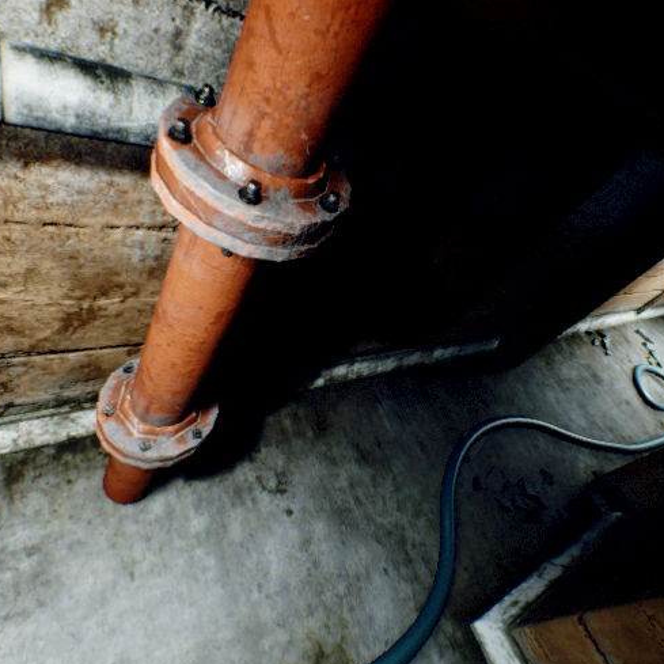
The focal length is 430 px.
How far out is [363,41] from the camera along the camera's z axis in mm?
624

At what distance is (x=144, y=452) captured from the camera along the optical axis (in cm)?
147

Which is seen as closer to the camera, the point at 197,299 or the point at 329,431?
the point at 197,299

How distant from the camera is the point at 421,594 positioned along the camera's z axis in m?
2.42

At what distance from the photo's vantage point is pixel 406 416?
123 inches

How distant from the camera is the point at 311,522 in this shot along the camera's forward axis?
93.6 inches

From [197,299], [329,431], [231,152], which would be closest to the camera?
[231,152]

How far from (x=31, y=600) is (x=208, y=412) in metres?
0.97

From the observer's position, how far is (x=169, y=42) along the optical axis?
93cm

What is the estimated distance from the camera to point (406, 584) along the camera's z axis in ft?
7.91

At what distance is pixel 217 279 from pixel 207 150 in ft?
0.98

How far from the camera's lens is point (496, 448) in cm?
333

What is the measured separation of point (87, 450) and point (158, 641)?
850 millimetres

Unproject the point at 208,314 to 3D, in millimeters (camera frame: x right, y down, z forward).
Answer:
(-296, -46, 1071)

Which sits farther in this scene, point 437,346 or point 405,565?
point 437,346

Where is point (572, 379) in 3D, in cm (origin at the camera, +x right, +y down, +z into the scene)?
(251, 48, 444)

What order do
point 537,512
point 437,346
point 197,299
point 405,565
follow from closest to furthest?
point 197,299
point 405,565
point 537,512
point 437,346

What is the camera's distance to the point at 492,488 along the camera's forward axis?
9.99ft

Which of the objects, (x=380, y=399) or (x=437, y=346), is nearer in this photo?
(x=380, y=399)

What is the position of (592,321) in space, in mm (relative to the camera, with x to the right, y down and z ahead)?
(3235, -143, 5215)

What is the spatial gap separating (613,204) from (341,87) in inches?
105

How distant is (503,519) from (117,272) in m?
2.80

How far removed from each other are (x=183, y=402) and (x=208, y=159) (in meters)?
0.87
